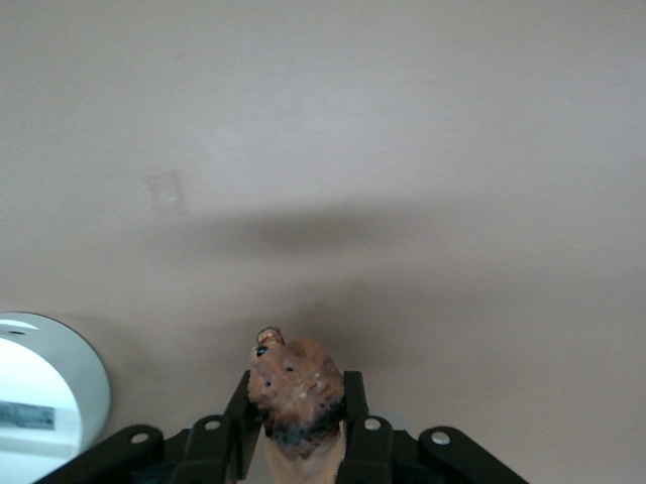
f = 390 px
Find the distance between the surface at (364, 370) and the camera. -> Approx. 11.2 inches
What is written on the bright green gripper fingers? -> The gripper fingers are black, not green.
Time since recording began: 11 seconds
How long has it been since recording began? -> It has been 11 seconds since recording began.
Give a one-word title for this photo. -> Grasp
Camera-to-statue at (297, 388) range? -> Approx. 5.3 inches
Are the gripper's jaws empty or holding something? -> The jaws are holding something between them.
